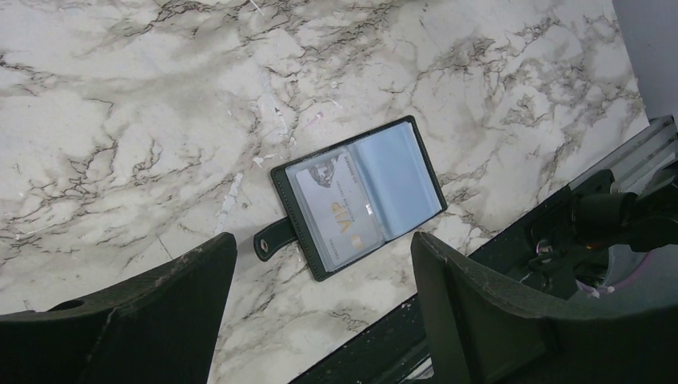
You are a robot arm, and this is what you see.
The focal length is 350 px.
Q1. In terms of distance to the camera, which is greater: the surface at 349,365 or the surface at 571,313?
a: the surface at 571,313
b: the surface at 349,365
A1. b

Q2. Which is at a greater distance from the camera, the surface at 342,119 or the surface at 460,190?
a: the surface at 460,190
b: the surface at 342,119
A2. a

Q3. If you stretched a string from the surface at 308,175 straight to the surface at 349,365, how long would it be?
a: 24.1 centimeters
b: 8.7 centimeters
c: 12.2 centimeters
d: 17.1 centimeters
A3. d

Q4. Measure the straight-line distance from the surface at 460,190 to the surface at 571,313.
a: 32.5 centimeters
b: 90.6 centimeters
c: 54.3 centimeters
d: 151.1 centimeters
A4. a

